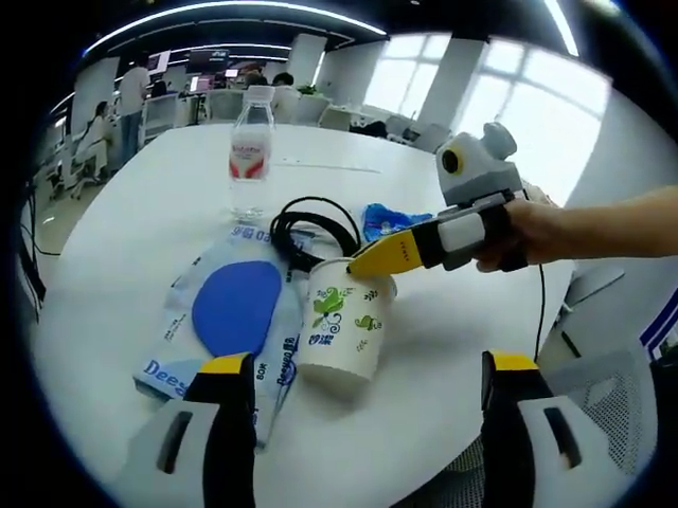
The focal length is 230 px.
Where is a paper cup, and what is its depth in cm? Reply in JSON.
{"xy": [346, 309], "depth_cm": 14.8}
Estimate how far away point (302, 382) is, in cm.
15.0
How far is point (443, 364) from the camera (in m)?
0.20
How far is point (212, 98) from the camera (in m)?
1.28
